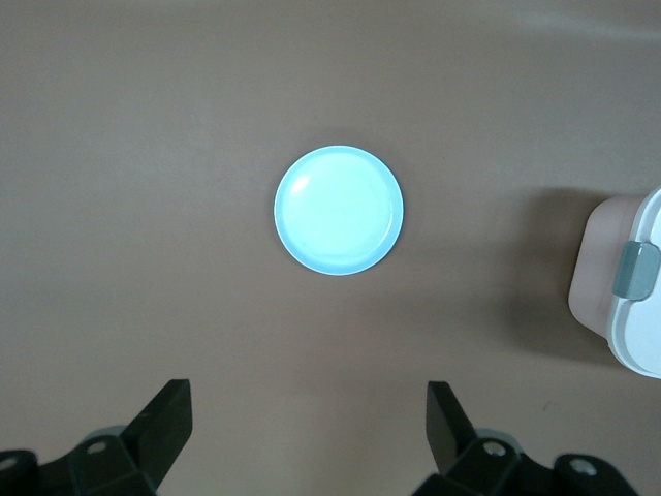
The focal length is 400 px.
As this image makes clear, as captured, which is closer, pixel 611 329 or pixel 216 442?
pixel 611 329

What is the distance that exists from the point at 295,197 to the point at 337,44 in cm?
22.4

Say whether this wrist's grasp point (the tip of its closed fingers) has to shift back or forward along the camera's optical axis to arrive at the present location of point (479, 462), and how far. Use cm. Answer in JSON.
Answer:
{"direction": "back", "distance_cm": 6.5}

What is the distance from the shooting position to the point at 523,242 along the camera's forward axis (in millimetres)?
598

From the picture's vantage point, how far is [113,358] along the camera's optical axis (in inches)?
24.64

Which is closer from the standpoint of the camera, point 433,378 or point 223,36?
point 223,36

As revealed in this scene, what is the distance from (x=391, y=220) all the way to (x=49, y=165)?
51.4 centimetres

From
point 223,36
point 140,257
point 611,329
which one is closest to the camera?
point 611,329

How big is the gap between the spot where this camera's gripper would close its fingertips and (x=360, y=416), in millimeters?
514

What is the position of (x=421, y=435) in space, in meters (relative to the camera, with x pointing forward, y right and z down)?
(0.638, 0.141, 0.293)

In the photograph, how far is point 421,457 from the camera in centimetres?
64.2

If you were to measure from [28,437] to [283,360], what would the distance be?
43.7 cm

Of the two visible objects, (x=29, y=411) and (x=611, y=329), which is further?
(x=29, y=411)

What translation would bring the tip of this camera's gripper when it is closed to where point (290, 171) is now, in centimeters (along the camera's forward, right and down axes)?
(40.8, -5.1, -17.8)

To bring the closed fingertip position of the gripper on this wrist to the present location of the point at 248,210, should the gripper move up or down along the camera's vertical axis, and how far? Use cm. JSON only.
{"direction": "up", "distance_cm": 12.5}

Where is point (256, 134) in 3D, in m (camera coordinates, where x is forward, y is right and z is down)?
(0.581, -0.112, -0.171)

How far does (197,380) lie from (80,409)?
0.654 feet

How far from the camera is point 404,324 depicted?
615mm

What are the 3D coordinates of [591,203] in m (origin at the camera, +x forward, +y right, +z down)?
(0.589, 0.382, -0.073)

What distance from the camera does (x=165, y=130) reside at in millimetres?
582

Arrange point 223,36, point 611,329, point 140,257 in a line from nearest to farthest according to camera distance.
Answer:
point 611,329
point 223,36
point 140,257

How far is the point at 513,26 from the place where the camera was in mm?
560

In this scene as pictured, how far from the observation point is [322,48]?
1.855 feet

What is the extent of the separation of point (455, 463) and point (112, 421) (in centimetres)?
69.6

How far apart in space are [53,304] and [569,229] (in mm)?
797

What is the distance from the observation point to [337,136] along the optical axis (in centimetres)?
58.1

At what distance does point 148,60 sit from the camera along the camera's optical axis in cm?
56.9
